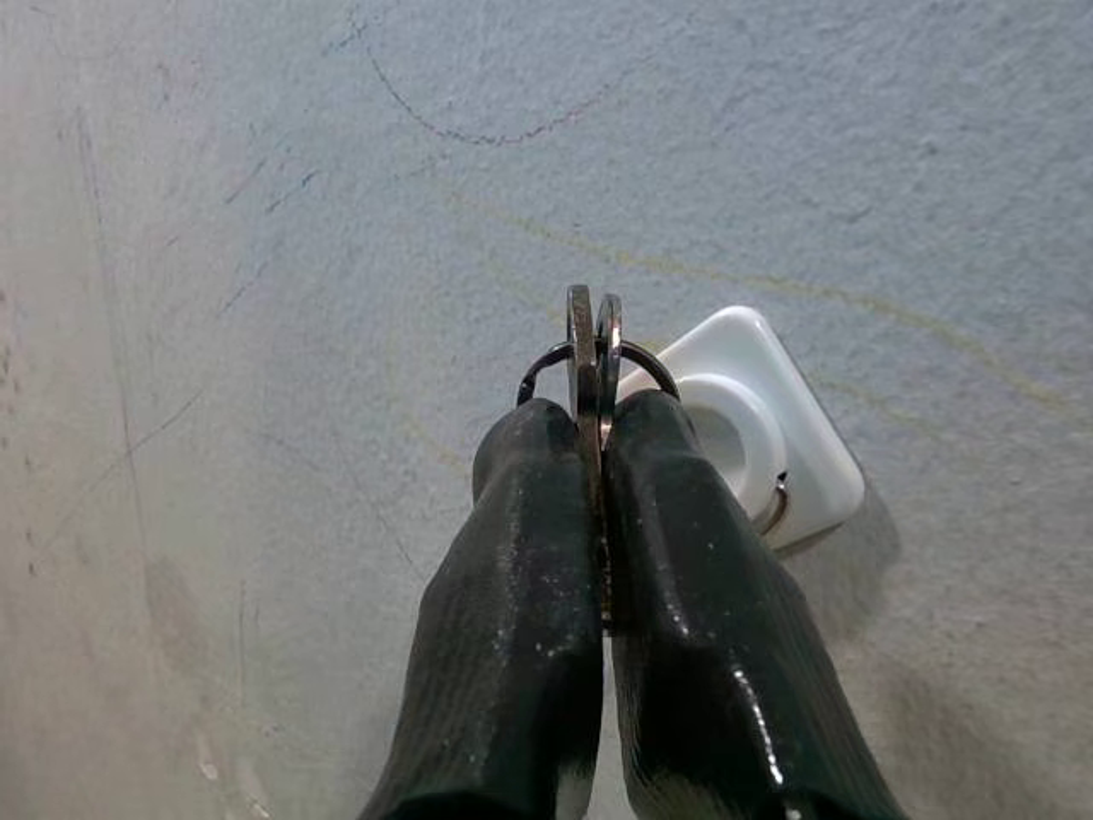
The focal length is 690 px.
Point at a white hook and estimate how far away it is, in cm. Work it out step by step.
Position in the image: (750, 434)
Opposite edges: (697, 325), (827, 530)
Span in the image = √((827 − 697)² + (530 − 325)²) = 243 px
Actual span ≈ 4.0 cm
Depth = focal length × actual span ÷ span in the image = 690 × 4.0 ÷ 243 = 11.4 cm
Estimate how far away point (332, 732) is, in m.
0.23
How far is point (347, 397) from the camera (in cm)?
19.2
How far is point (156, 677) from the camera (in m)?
0.32
